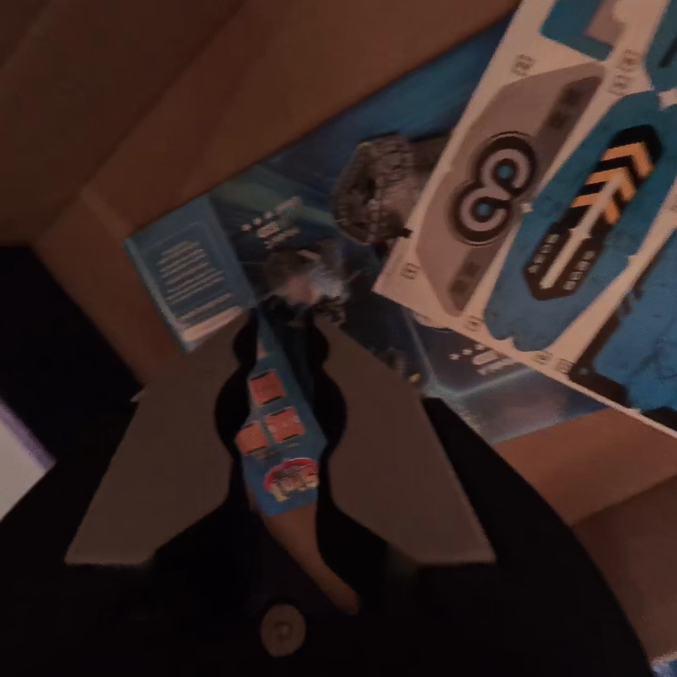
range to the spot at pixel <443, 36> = 14.0 centimeters
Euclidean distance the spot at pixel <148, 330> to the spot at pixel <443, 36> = 14.4 centimeters
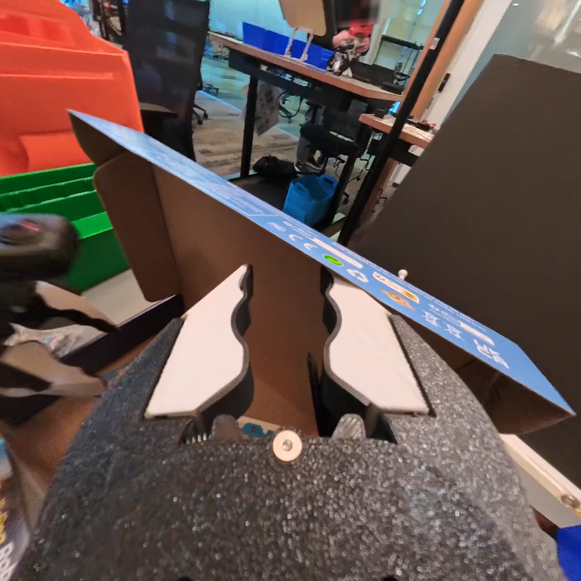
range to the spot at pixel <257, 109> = 229.2 centimeters
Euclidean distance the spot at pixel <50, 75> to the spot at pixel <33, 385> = 52.9 centimeters
